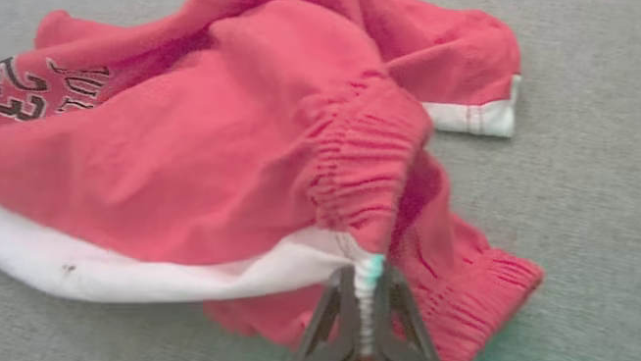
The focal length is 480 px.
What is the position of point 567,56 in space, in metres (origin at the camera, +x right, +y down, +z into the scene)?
(0.115, -0.058, 0.224)

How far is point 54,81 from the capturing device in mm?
239

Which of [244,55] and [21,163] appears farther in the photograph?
[21,163]

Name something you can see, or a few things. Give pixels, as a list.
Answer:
- white hem (365, 277)

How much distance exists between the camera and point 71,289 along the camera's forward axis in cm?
16.8

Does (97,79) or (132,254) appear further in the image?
(97,79)

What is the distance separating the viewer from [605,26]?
23.6cm

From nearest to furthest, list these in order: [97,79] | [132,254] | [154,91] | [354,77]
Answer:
[354,77] < [132,254] < [154,91] < [97,79]

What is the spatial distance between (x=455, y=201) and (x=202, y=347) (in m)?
0.104

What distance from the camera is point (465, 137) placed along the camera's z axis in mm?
198

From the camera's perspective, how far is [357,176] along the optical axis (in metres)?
0.115

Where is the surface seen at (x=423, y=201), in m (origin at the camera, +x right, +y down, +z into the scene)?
(0.029, 0.006, 0.136)

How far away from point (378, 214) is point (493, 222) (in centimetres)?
7.9

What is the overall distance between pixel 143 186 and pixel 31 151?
0.197 feet

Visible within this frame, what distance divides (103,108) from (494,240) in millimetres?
155

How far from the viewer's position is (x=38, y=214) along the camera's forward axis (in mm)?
198

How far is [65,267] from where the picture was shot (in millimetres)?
173

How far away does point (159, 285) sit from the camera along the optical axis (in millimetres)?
148
